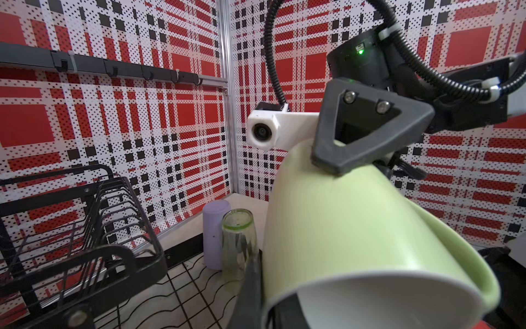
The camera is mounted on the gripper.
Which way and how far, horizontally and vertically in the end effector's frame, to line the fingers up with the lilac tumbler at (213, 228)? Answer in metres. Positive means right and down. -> (-0.115, 0.216)
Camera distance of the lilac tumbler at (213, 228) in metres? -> 0.407
